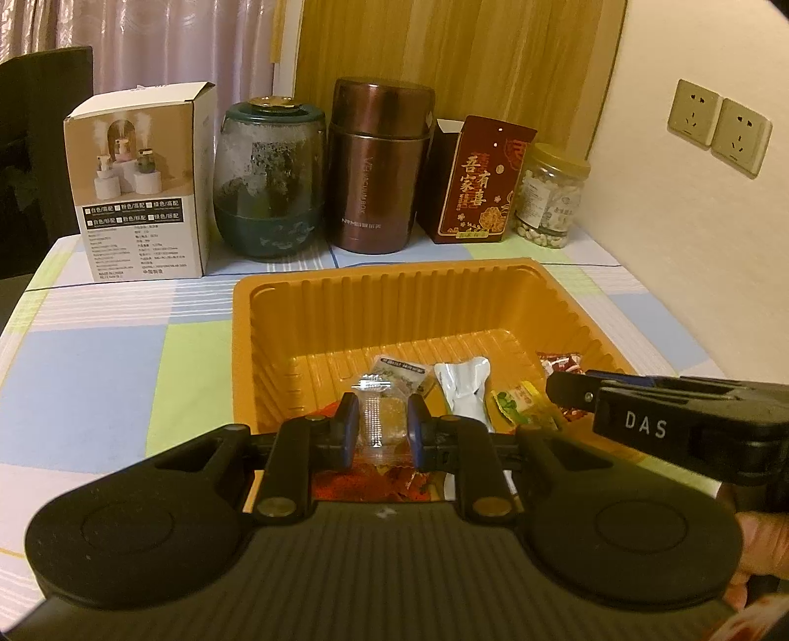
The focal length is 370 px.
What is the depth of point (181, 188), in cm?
28.3
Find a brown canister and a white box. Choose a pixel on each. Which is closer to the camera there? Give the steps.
Brown canister: pixel (377, 167), depth: about 37.0 cm
White box: pixel (141, 192), depth: about 27.0 cm
Compare the depths: 27.0 < 37.0
Answer: white box
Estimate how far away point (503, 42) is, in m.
0.39
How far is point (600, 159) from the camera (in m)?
0.53
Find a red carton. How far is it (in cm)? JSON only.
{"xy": [481, 182], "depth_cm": 42.2}
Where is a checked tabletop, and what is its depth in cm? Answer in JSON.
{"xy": [124, 374], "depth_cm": 24.0}
